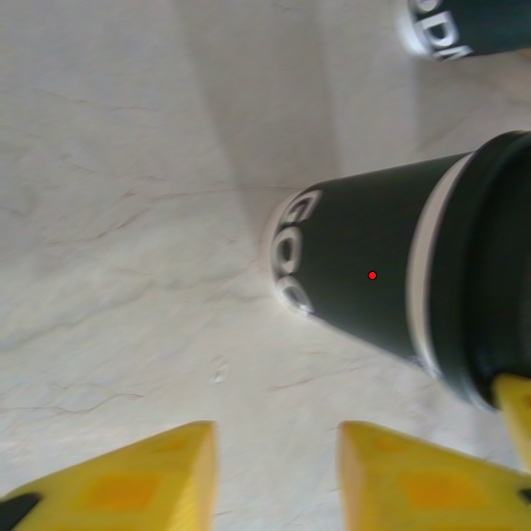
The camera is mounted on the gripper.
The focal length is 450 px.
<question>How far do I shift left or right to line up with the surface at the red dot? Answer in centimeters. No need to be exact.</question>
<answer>Right 3 centimeters.</answer>
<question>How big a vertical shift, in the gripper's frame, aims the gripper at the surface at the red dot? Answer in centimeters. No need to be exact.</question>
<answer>Up 1 centimeter.</answer>
